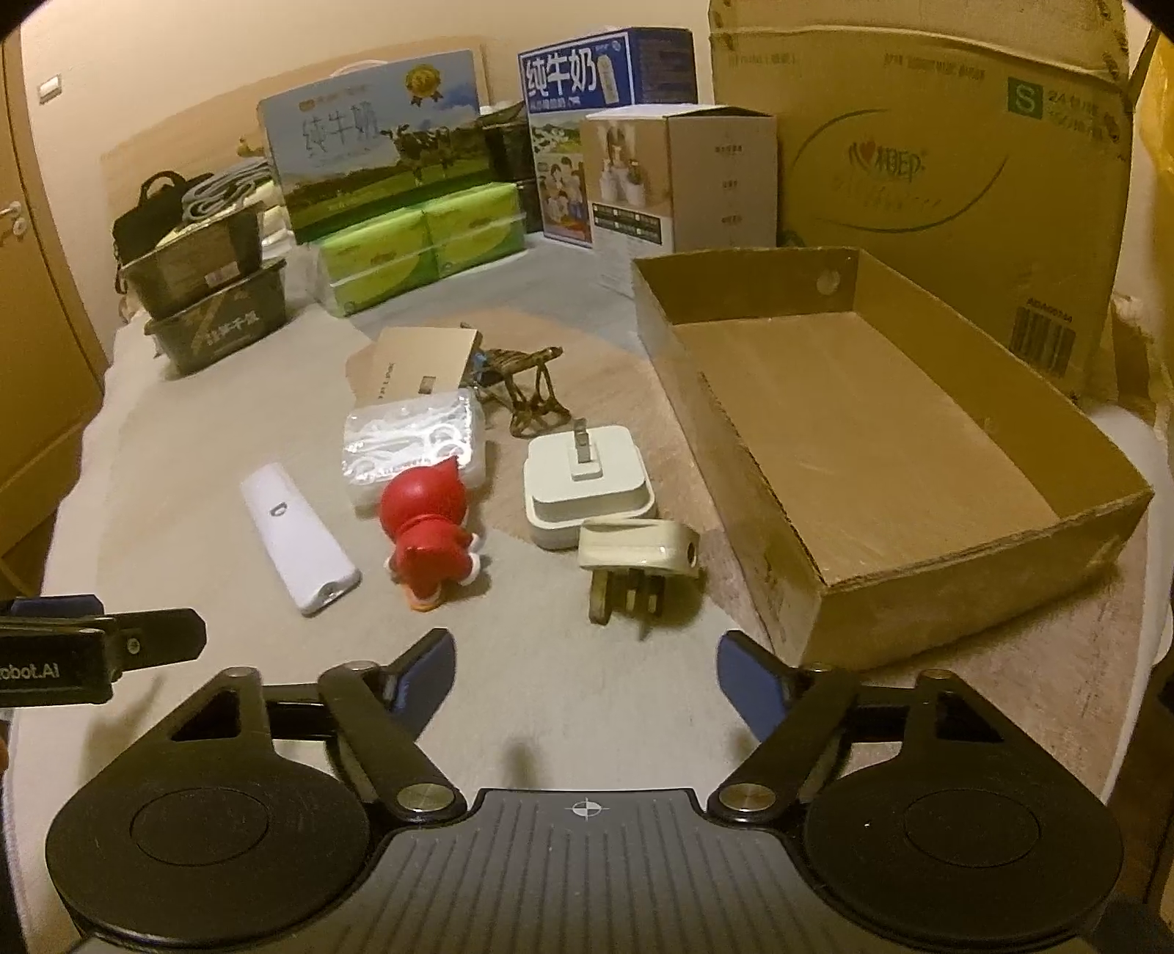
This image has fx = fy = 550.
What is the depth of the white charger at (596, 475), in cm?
27.3
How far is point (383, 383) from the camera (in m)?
0.361
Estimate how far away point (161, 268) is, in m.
0.452
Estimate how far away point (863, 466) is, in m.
0.291
